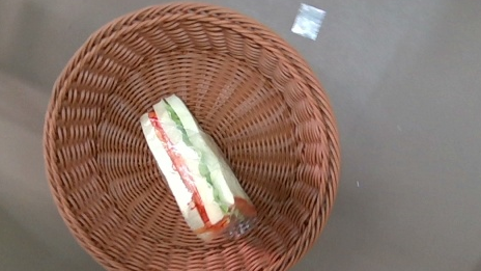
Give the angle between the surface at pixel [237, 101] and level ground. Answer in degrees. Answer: 6
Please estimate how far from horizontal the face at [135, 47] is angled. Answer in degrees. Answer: 62
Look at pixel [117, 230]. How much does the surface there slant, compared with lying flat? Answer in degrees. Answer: 61
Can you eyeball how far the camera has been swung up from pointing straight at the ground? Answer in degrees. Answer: 9
